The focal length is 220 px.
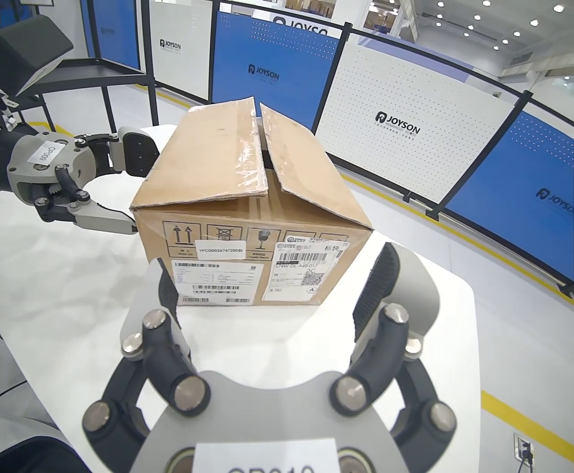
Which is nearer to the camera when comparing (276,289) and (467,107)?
(276,289)

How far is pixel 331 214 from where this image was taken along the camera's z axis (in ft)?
0.77

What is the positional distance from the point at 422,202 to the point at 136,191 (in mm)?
2520

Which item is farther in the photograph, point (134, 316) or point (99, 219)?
point (99, 219)

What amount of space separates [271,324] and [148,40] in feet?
3.15

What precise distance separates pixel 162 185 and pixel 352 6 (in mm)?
3374

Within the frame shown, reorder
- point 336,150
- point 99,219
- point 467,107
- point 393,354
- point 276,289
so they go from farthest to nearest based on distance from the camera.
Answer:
point 336,150
point 467,107
point 276,289
point 99,219
point 393,354

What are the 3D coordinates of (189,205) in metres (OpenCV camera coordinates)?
(-0.083, -0.028, 0.199)

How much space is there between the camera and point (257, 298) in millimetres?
309

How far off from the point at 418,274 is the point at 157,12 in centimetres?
404.1

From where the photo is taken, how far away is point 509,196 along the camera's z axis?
1792mm

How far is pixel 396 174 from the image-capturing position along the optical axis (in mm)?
2198

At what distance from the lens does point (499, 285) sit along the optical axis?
5.309ft

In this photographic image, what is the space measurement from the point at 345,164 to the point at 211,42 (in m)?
2.09

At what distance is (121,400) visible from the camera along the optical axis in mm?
69

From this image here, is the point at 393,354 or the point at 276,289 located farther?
the point at 276,289

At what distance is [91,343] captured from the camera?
24.4cm

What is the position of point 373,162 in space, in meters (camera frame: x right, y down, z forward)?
(0.976, -0.776, 2.248)

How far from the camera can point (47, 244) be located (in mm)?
311

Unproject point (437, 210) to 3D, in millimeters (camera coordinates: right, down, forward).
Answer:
(1600, -273, 2168)

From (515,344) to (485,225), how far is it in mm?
1231

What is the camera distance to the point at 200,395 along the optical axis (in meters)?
0.06

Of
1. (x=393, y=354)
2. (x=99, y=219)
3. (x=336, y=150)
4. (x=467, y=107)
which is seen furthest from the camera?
(x=336, y=150)
